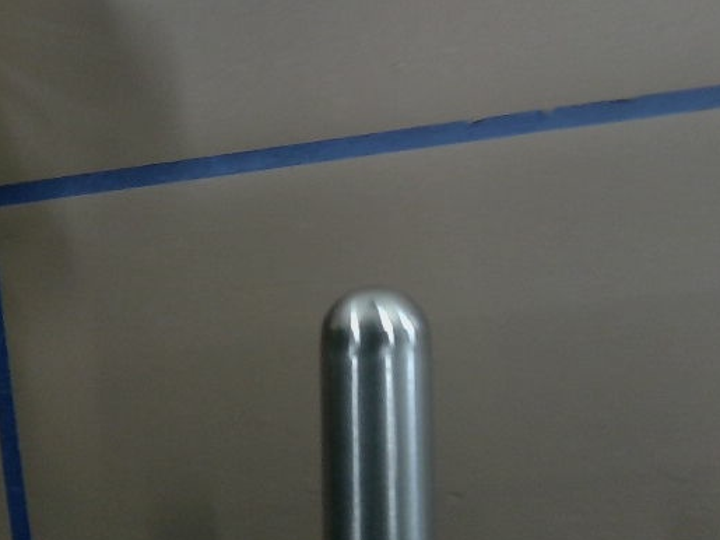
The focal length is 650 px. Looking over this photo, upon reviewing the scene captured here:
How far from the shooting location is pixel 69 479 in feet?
1.003

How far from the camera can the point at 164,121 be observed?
29.7 cm

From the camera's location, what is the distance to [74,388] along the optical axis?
30.4cm

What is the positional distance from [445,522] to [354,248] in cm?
12.8

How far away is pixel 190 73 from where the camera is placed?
0.295 metres

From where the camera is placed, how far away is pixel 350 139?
0.291 metres

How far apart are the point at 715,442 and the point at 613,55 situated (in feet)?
0.561

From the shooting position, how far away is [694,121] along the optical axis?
0.280 m

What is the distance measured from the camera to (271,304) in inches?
11.67

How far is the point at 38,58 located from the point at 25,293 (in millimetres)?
112

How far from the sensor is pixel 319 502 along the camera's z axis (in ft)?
0.974

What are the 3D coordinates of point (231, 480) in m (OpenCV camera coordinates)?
(-0.059, 0.096, 0.299)

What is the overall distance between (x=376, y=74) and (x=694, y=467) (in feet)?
0.716

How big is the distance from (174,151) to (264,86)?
5.2 cm

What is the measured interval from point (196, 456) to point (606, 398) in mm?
185

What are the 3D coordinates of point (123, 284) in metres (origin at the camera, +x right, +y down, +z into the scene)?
(-0.111, 0.007, 0.301)

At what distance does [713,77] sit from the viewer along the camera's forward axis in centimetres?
27.9

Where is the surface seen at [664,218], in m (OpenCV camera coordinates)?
(0.130, -0.022, 0.283)
